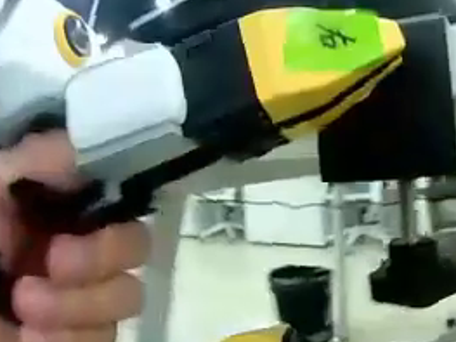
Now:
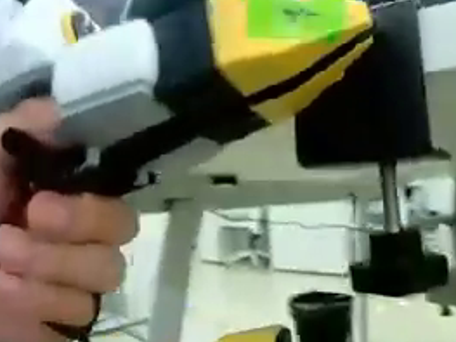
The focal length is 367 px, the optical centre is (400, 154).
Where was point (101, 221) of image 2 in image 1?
[120, 251]
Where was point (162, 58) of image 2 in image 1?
moved
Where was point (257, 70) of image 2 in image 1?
[293, 101]
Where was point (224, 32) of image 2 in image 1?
moved
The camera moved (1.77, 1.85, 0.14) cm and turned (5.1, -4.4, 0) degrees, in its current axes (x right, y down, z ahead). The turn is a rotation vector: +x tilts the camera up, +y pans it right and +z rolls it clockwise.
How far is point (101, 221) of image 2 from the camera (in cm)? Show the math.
In image 1: (120, 251)
Lens distortion: too large to triangulate
Depth ~ 9.6 cm
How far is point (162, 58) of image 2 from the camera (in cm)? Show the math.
In image 1: it moved, so can't triangulate
Depth ~ 8.1 cm
